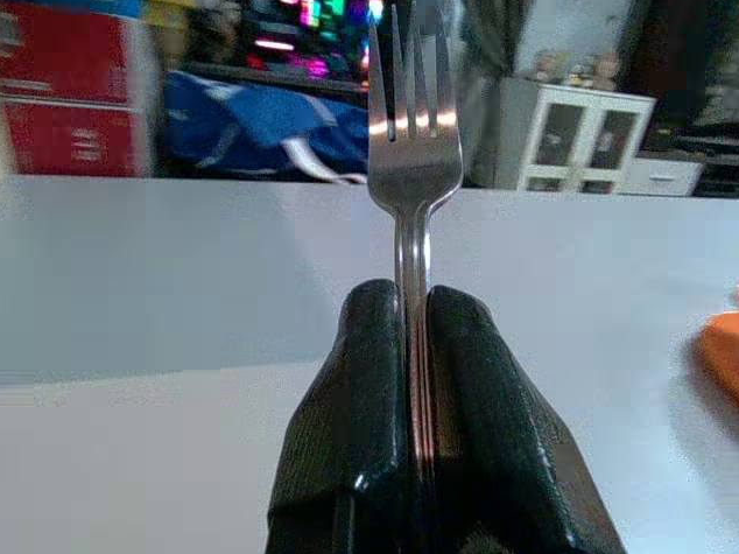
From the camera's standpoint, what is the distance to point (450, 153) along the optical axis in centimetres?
12.2

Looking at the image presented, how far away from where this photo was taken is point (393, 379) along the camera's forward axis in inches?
2.63

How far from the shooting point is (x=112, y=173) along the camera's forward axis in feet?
2.06

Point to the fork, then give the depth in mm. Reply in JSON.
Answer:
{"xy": [413, 149], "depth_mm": 124}

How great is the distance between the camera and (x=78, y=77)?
57.2cm

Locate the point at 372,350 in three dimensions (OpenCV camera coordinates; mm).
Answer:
(0, 11, 72)

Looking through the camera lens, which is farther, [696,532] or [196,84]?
[196,84]

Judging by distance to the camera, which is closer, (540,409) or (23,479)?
(540,409)

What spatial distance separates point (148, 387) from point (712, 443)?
0.37 m

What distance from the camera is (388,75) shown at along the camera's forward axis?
13.4 centimetres

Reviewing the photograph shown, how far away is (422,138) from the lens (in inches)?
4.90

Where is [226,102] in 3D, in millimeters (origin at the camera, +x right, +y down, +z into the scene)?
(-217, -265, 720)

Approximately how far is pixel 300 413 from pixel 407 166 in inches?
2.97

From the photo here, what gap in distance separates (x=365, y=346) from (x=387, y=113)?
0.258 ft

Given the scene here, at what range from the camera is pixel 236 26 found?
108.2 cm

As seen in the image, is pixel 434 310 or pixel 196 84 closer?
pixel 434 310

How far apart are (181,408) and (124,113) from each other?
18.83 inches

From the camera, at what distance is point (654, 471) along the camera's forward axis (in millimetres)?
290
